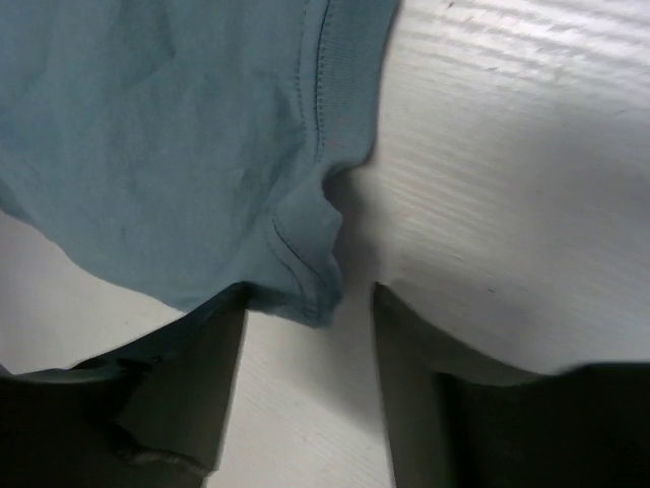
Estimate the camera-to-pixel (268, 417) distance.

About 21.5 cm

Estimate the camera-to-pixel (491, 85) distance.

About 12.0 cm

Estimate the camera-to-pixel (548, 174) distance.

About 11.9 cm

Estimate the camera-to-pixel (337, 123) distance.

About 13.9 cm

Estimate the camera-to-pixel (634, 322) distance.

About 11.9 cm

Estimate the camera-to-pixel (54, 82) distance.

About 16.5 cm

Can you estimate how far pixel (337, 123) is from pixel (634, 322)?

About 11.3 cm

